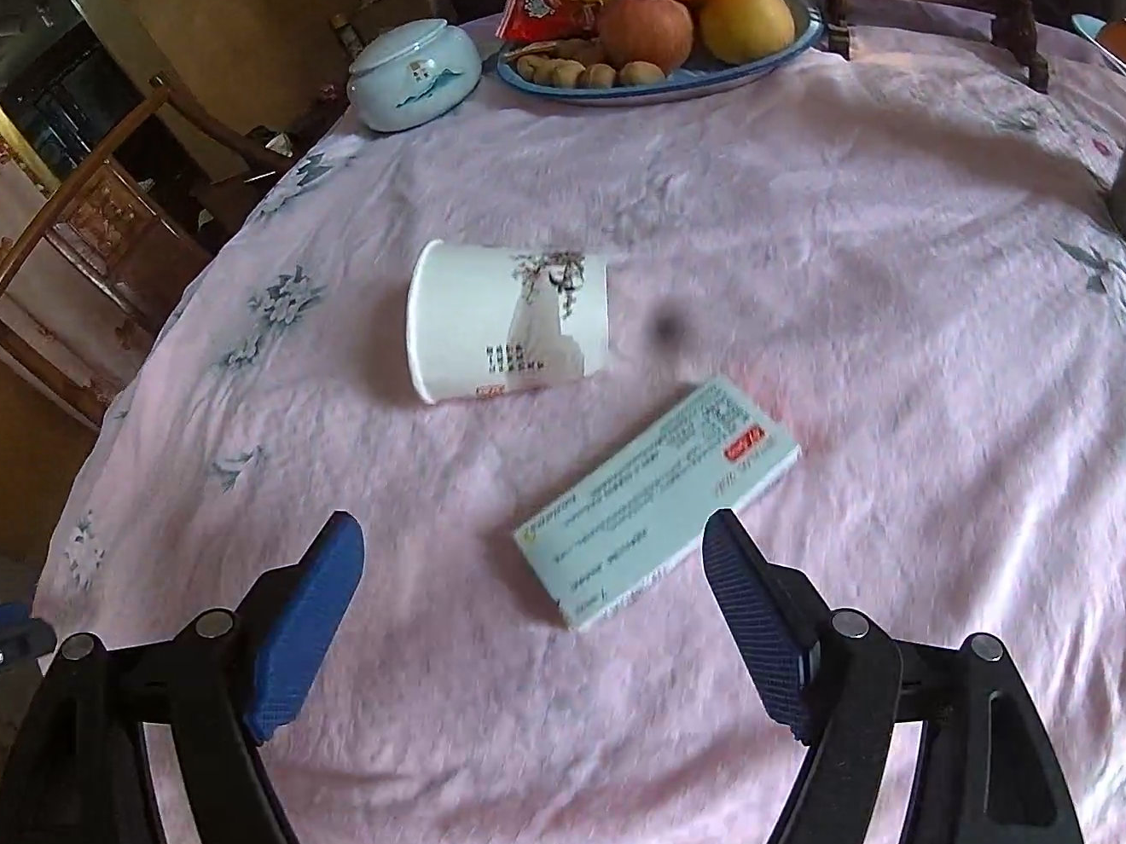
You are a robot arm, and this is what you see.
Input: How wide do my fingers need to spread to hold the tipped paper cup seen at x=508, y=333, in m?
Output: 0.083 m
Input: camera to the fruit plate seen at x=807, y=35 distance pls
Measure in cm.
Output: 31.6 cm
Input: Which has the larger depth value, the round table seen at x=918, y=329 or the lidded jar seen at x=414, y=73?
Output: The lidded jar
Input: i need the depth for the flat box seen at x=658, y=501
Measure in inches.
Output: 7.0 in
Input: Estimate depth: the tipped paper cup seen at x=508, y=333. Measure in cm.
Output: 21.1 cm
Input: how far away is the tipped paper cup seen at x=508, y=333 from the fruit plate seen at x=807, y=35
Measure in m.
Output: 0.364 m
